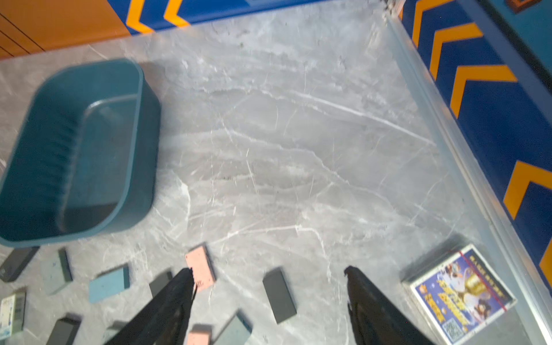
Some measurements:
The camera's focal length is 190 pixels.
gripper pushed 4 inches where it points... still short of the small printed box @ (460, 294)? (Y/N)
N.
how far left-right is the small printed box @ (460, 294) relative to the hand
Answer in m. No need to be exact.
Just about 0.20 metres right.
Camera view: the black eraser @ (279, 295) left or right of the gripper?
Right, I think.
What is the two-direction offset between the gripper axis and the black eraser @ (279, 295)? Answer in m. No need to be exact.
The gripper should go 0.01 metres right and 0.14 metres down.
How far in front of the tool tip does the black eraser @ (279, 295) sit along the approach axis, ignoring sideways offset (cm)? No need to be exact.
8 centimetres or so.
